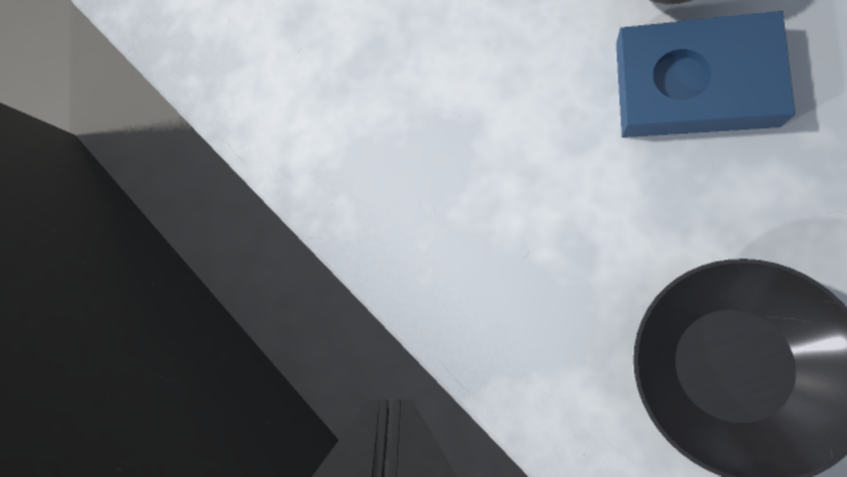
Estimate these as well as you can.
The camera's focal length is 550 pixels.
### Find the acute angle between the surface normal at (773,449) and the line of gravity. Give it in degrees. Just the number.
43

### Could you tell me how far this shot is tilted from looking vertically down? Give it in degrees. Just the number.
15

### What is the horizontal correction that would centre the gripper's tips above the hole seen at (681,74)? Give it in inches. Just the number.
7

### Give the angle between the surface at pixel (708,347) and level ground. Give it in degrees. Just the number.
0

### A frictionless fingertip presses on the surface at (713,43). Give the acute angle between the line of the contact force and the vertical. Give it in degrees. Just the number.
0

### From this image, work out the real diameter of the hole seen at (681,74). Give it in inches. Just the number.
1

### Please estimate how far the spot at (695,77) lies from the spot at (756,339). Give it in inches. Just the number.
5

